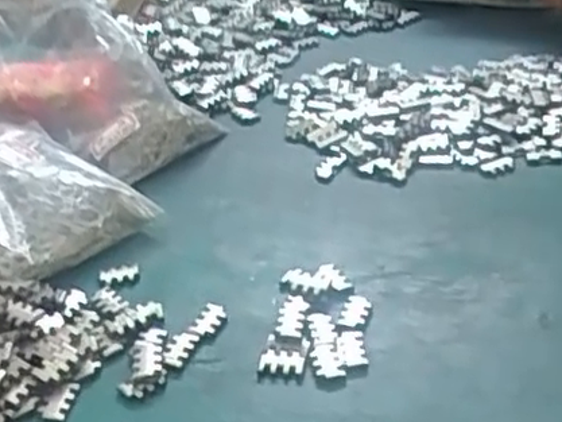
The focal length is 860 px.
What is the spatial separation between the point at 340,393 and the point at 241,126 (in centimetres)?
22.9

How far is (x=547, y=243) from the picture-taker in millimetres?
425

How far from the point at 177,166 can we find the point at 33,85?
0.395 feet

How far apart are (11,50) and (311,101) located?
20.0cm

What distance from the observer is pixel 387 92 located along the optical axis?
0.539 meters

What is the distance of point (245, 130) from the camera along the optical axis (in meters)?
0.537

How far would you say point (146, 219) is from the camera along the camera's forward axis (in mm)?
455

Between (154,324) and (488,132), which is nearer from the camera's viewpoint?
(154,324)

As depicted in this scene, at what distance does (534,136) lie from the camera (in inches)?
19.51

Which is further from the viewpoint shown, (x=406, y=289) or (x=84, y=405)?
(x=406, y=289)

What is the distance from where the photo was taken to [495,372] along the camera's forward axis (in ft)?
1.177

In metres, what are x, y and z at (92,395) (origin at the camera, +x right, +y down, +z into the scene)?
(-0.080, 0.078, 0.364)

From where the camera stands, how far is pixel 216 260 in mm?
431

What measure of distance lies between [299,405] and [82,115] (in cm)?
26.6

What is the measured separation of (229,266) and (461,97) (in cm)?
19.8

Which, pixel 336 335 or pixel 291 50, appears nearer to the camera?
pixel 336 335

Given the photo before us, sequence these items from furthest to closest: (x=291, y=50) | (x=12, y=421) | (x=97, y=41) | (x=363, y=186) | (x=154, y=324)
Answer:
(x=291, y=50) > (x=97, y=41) > (x=363, y=186) > (x=154, y=324) > (x=12, y=421)

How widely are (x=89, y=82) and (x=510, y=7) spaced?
1.056 feet

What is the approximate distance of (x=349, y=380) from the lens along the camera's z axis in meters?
0.362

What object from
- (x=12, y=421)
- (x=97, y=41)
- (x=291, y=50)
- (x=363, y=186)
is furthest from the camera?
(x=291, y=50)

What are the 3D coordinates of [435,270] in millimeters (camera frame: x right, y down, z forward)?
(75, 29, 416)

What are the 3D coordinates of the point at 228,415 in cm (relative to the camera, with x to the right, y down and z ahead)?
(-2.2, 8.4, 35.3)

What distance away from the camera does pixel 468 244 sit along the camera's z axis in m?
0.428
